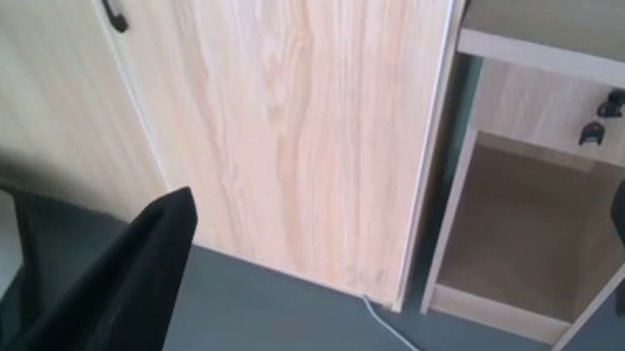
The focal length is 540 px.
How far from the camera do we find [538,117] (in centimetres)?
60.6

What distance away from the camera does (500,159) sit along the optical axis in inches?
46.27

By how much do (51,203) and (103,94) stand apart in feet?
1.91

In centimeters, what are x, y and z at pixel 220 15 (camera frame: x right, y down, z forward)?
(-10.5, -18.3, 65.5)

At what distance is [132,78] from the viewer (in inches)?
31.35

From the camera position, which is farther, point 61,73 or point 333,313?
point 333,313

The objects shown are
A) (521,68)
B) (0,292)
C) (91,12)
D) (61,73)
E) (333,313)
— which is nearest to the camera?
(521,68)

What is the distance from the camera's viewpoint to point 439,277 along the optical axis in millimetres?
989

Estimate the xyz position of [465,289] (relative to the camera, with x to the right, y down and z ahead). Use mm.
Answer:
(284, 212, 972)

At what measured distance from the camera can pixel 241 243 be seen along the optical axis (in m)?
1.03

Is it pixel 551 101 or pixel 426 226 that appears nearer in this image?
pixel 551 101

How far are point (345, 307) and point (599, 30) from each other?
2.424 ft

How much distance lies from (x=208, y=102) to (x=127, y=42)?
0.13 meters

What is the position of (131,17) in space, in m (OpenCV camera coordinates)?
(-0.225, -0.195, 0.713)

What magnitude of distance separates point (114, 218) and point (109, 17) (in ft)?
2.21

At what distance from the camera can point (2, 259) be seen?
3.194 ft

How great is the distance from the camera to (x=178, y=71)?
75.1 centimetres

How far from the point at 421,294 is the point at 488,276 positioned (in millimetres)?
163

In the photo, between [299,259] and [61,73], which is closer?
[61,73]

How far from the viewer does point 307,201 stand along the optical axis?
85.6 cm

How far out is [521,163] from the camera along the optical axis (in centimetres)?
116.7

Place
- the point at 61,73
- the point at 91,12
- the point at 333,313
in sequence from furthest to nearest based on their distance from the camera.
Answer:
the point at 333,313
the point at 61,73
the point at 91,12

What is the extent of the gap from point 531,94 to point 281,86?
0.989 feet
